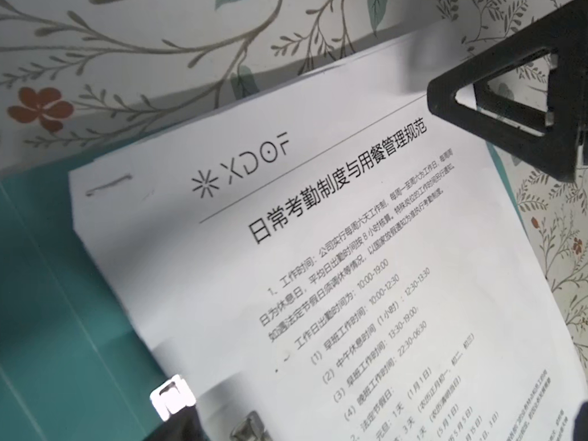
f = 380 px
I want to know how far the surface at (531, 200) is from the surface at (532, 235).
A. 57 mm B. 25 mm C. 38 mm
B. 25 mm
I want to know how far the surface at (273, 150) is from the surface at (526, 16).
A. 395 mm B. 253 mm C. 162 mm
B. 253 mm
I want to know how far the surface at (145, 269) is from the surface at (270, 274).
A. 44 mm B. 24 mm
A. 44 mm
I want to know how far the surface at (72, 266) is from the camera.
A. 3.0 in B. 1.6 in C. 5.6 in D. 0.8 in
C. 5.6 in
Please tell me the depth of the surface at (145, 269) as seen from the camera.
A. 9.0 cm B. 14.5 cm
B. 14.5 cm
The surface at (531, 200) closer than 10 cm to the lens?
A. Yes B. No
B. No
